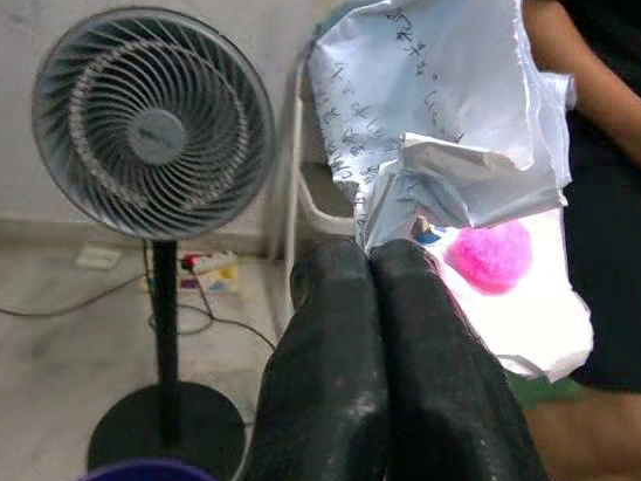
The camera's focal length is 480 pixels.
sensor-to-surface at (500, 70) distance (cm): 10.8
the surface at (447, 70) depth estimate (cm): 12.0
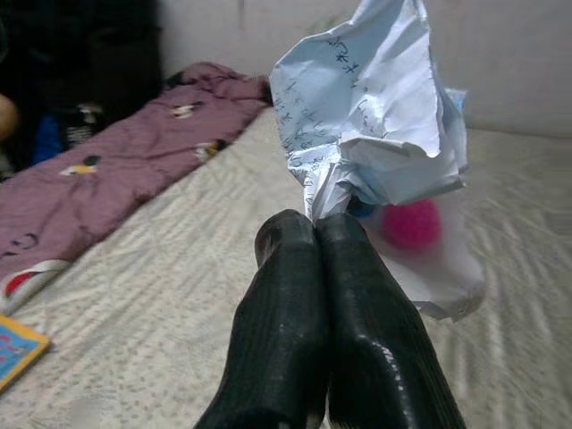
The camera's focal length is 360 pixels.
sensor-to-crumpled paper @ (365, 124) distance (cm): 12.4
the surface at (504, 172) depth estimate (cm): 95.4
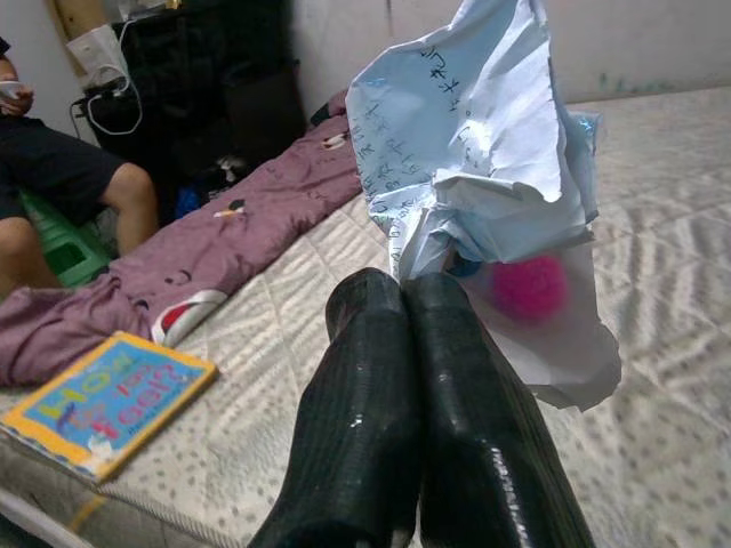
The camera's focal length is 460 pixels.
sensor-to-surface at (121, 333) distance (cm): 62.4
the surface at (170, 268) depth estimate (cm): 79.7
